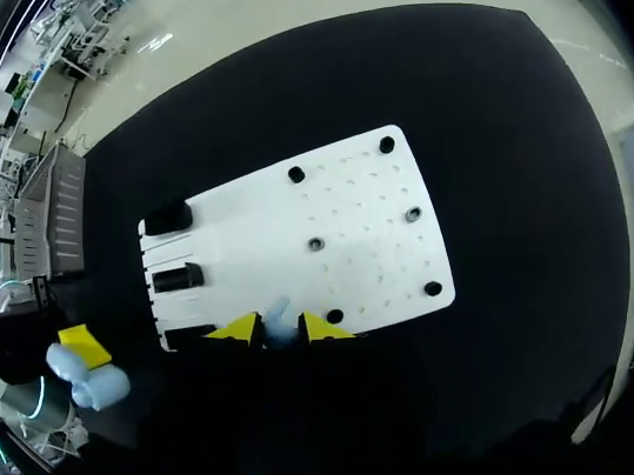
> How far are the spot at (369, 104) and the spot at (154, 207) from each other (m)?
0.257
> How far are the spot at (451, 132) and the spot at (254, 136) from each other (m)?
0.188
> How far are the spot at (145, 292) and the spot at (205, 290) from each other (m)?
0.097
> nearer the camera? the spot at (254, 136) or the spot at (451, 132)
spot at (451, 132)
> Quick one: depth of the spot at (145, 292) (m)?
0.236
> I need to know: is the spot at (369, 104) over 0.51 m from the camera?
No.
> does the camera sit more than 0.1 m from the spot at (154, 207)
Yes.
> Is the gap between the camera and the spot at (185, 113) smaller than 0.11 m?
No.
